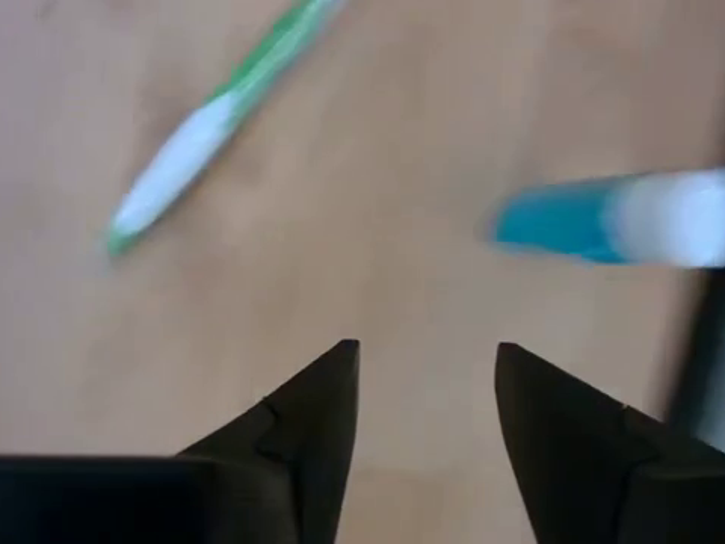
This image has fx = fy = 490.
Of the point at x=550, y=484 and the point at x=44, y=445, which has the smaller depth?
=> point at x=550, y=484
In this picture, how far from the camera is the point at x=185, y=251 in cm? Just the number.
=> 18.0
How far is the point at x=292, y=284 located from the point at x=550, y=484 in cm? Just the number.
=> 12.7
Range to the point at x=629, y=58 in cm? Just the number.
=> 19.6
